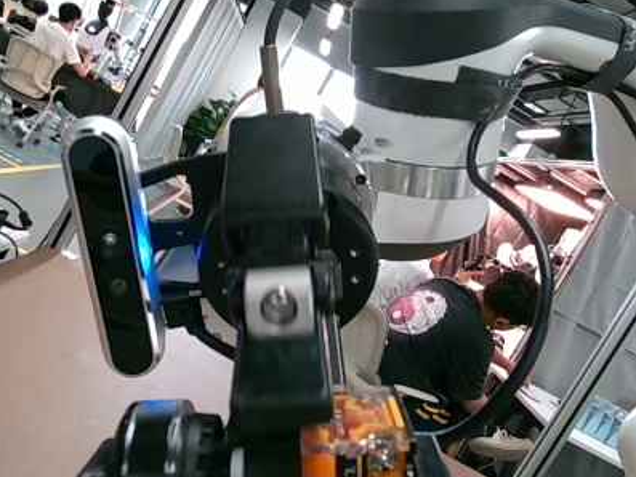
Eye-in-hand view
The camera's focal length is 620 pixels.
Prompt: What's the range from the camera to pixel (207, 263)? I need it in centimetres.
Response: 23.2 centimetres or so.

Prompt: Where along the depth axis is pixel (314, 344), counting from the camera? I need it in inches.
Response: It's roughly 5.6 inches from the lens.

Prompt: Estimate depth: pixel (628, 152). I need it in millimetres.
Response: It's about 489 millimetres away.

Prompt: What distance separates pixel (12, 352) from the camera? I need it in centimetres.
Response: Close to 87.5 centimetres.

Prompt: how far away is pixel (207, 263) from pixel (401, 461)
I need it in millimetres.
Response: It comes to 120 millimetres.

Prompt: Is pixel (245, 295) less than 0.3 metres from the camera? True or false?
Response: true

